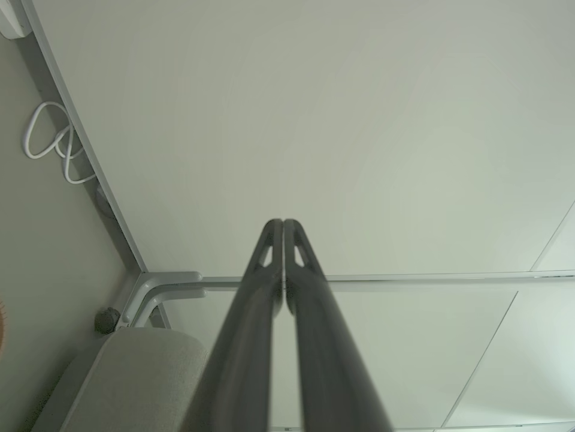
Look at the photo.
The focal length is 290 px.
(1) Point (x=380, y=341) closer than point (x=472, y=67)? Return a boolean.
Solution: false
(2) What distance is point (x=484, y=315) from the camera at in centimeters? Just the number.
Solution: 93.7
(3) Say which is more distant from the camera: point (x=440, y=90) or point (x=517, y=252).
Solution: point (x=517, y=252)
